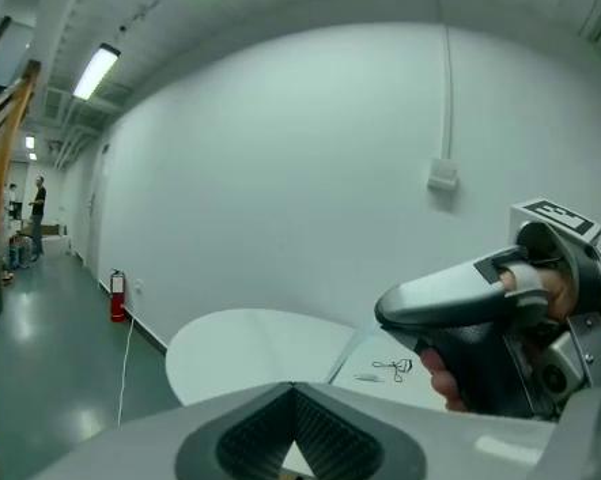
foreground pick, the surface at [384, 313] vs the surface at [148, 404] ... The surface at [384, 313]
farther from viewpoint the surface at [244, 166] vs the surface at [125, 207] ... The surface at [125, 207]
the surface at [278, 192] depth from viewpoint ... 33.5 inches
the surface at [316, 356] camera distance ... 16.2 inches
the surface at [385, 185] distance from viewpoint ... 26.9 inches
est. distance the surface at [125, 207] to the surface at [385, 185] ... 79.1 inches
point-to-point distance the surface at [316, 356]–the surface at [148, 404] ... 41.2 inches
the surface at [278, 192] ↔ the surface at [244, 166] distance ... 9.6 inches
